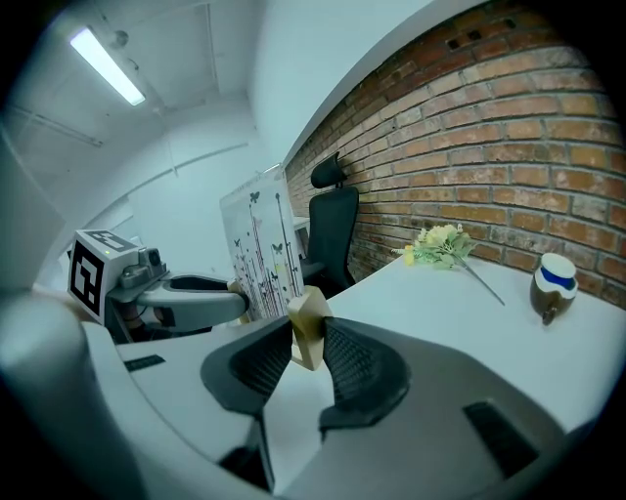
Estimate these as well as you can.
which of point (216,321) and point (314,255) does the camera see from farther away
Point (314,255)

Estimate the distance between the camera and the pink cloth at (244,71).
Not in this picture

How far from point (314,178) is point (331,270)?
62.3 cm

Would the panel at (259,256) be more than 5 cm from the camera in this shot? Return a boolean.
True

